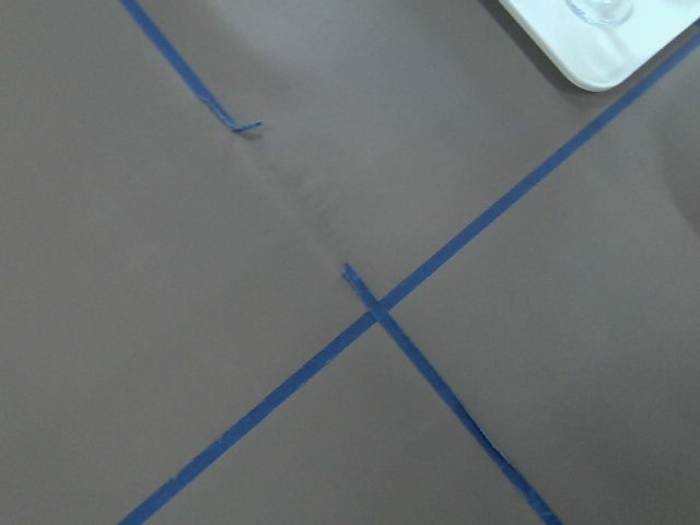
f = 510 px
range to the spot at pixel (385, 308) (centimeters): 36
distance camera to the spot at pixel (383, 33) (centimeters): 40
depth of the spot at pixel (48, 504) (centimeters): 30
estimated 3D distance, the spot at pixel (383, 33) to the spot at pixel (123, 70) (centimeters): 20
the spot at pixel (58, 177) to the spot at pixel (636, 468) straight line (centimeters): 45
